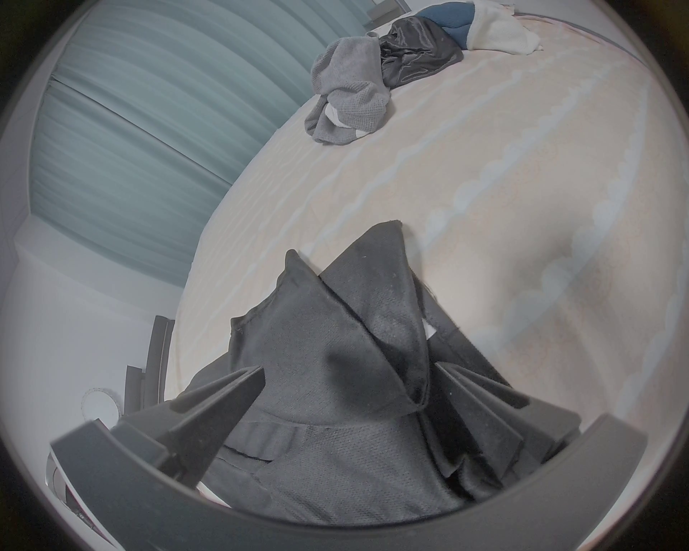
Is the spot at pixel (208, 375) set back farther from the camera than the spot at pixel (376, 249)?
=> yes
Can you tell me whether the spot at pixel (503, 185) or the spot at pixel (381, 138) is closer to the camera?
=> the spot at pixel (503, 185)
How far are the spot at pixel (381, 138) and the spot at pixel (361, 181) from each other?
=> 2.8 in
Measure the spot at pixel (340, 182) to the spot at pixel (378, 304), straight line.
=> 6.2 in
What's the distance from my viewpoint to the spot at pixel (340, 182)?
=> 7.9 in
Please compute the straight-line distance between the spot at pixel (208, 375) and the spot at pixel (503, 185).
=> 15.7 in
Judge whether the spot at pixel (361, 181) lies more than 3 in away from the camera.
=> yes
